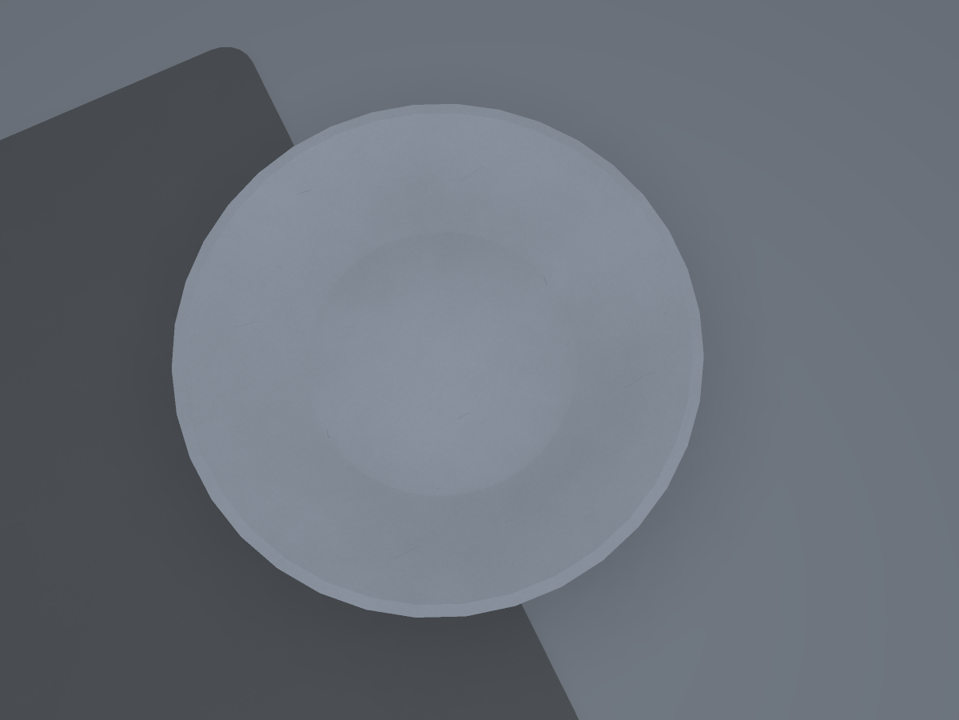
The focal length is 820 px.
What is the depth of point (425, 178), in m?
0.241
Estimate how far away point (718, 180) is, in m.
0.255
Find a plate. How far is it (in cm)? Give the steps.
Location: (437, 360)
Endpoints: (173, 360), (702, 360)
Apparent size = 702 - 173 = 529 px
Actual size ≈ 14.0 cm
Depth = focal length · actual size / apparent size = 820 · 14.0 / 529 = 21.7 cm
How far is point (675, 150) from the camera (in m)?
0.257
